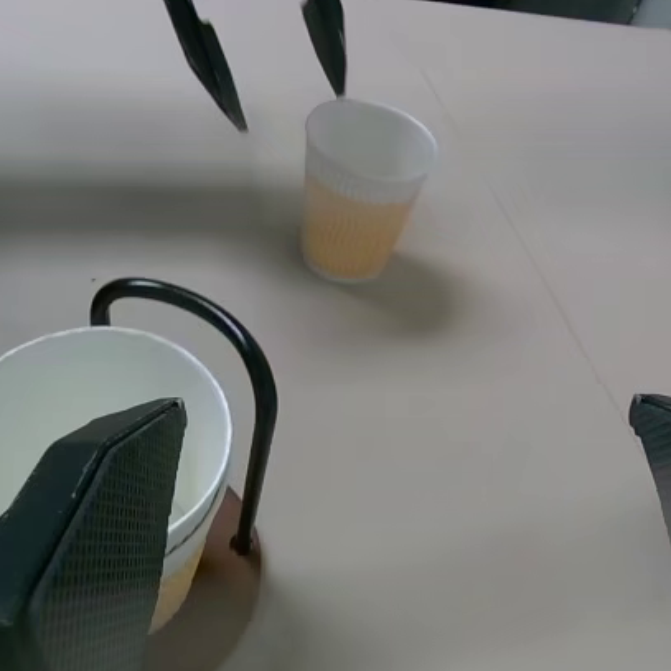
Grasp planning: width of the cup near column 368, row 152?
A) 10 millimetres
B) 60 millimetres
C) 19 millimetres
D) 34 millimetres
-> B)
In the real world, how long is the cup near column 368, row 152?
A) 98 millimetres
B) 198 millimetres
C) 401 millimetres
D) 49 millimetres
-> A)
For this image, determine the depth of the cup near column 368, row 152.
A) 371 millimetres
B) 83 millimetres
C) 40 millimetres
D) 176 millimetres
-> A)
